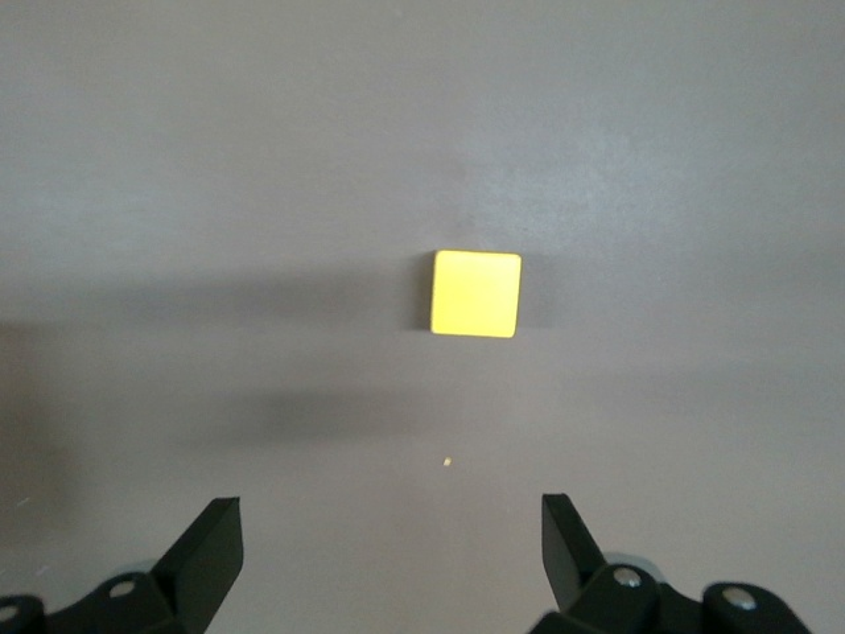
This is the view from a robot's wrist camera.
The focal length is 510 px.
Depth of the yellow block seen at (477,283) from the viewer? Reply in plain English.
The camera sees the yellow block seen at (477,283) at a depth of 29.3 cm.
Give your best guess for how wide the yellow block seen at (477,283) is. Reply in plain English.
To fit around the yellow block seen at (477,283), the fingers should spread 4.9 cm.
